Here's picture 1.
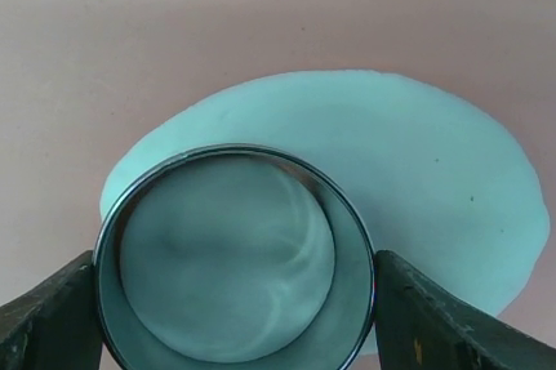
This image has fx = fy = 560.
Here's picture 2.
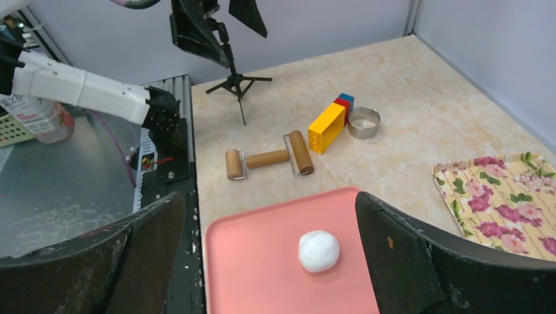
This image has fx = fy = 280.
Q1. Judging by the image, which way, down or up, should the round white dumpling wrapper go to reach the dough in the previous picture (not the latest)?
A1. down

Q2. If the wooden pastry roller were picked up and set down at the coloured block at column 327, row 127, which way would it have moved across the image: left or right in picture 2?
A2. right

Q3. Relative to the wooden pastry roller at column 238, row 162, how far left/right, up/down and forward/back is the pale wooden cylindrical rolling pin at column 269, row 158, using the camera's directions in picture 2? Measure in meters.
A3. right 0.064, then up 0.010, then forward 0.005

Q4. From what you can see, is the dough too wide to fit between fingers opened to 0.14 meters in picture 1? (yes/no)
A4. No

